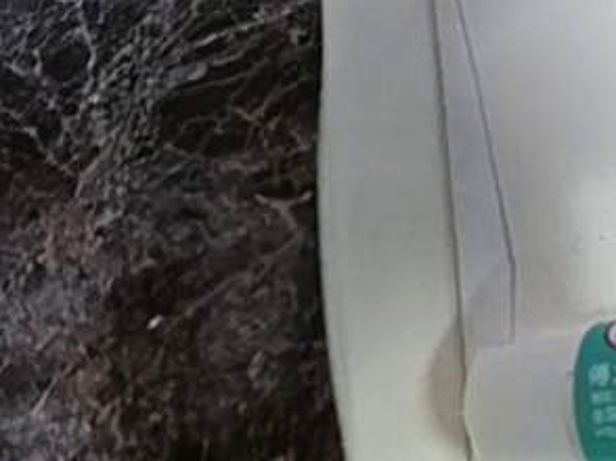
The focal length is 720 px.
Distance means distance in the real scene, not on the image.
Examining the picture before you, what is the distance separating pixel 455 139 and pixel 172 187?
0.161 ft

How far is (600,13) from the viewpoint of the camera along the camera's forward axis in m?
0.139

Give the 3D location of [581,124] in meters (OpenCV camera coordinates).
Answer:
(0.052, -0.020, 0.130)

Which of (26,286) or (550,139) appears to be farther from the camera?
(550,139)

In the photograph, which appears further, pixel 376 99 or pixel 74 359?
pixel 376 99

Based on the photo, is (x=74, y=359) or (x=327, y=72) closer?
(x=74, y=359)

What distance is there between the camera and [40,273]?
10.0 centimetres

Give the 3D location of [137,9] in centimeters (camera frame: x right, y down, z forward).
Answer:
(-2.9, -3.6, 11.4)

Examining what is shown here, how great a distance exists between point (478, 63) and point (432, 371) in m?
0.057

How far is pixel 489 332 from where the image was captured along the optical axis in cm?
11.5

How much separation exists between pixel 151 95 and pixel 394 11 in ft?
0.154

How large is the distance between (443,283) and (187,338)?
42 millimetres

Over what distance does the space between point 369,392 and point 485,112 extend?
2.12 inches

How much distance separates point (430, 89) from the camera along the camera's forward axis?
0.123m

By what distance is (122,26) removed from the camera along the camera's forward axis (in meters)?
0.113

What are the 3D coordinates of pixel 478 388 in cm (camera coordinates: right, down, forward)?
(2.6, 2.4, 10.6)

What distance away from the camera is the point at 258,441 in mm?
102

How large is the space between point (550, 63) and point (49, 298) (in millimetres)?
100

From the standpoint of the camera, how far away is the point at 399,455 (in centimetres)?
10.6

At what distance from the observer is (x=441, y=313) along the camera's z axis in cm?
11.4

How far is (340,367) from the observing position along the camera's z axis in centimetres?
10.8
